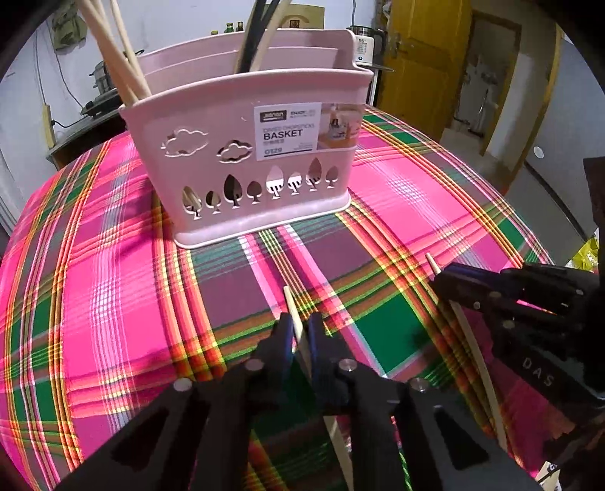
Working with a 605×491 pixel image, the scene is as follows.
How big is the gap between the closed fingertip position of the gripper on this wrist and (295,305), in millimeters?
9

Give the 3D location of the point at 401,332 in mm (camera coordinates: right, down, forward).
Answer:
(61, 44, 124)

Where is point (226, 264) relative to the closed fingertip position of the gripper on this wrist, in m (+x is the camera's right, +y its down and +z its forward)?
(-0.047, -0.031, 0.017)

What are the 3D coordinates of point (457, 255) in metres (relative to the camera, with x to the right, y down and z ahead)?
(0.131, -0.004, 0.159)

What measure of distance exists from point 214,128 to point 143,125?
0.039m

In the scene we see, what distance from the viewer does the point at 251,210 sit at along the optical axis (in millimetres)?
156

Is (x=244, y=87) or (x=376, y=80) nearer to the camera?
(x=244, y=87)

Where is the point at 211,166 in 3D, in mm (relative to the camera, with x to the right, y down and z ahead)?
(-50, -53, 118)

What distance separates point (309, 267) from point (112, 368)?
14.9cm

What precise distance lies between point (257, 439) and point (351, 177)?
21.7 centimetres

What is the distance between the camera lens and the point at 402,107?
119.0 cm

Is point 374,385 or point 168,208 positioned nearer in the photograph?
point 374,385

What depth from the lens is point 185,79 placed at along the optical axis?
9.8 centimetres

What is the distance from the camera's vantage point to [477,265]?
0.154 m

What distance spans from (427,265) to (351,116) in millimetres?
116

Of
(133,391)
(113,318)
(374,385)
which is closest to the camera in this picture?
(374,385)

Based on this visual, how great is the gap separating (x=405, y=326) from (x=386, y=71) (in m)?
1.461

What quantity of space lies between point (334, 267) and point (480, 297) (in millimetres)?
96

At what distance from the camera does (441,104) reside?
1.270m

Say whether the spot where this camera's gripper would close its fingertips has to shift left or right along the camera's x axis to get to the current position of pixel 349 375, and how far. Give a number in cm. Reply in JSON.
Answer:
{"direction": "right", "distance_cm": 1.8}

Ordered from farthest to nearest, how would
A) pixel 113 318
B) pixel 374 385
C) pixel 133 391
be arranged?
pixel 113 318, pixel 133 391, pixel 374 385

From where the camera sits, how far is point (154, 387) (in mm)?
99

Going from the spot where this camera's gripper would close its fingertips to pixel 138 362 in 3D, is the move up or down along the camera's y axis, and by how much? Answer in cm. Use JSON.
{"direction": "down", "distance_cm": 2.7}

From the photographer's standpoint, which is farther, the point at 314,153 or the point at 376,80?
the point at 376,80

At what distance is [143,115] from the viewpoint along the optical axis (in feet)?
0.252

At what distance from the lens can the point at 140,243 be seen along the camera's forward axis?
15.6 centimetres

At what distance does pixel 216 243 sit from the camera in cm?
15.9
